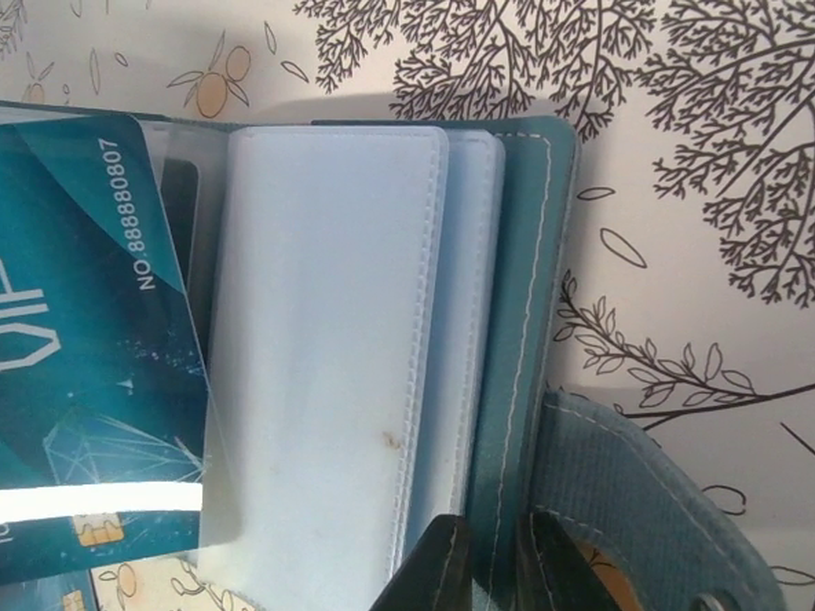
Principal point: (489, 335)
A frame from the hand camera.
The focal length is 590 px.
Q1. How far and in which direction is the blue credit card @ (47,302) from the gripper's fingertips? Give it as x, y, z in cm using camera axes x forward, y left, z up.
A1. [1.1, 8.2, 4.0]

